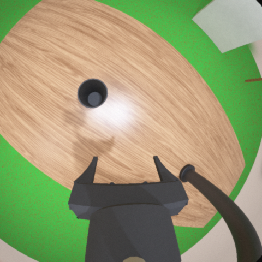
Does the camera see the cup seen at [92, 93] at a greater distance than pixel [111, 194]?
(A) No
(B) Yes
B
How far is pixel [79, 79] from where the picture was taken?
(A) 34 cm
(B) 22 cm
A
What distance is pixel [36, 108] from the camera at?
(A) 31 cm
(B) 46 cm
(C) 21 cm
A
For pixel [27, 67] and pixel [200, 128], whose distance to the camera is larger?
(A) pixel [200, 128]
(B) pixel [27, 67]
A
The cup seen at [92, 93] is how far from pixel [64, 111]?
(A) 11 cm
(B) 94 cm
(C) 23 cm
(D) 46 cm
A
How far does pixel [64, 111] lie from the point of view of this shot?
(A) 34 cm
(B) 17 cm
A
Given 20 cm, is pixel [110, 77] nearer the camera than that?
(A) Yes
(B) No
B
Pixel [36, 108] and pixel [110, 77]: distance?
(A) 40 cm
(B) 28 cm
B
